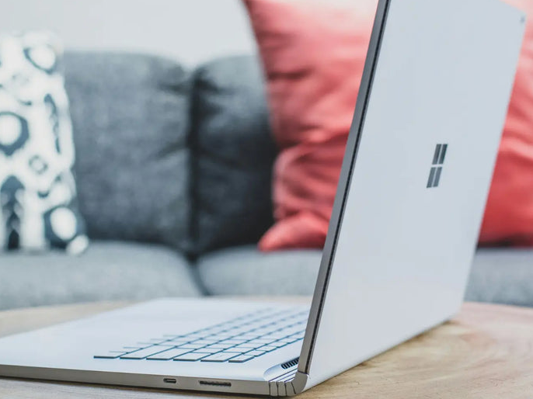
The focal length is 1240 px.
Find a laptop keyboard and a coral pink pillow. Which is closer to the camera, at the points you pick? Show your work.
Laptop keyboard: pixel (223, 338), depth ≈ 91.5 cm
Coral pink pillow: pixel (328, 104), depth ≈ 153.8 cm
Compare the depths: 91.5 < 153.8
Answer: laptop keyboard
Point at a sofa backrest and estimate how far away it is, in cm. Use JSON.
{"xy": [218, 147], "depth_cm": 168.9}
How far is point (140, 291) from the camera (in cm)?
132.7
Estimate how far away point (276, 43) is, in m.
1.58
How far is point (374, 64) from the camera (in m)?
0.82
